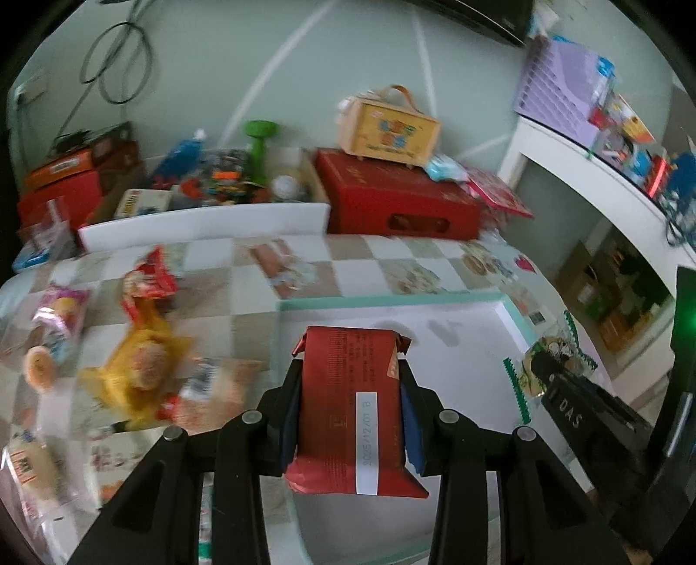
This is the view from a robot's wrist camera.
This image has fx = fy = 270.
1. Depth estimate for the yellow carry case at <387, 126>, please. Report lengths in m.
Maybe 0.479 meters.
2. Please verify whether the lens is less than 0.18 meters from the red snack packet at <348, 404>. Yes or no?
yes
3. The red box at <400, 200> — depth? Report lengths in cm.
Roughly 45.2 centimeters from the viewpoint.
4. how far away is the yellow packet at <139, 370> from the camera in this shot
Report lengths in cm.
Around 15.0 centimeters.
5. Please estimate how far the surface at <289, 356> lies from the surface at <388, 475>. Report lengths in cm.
About 16.7 centimeters, straight-line.
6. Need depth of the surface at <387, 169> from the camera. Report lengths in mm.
Looks like 527 millimeters.
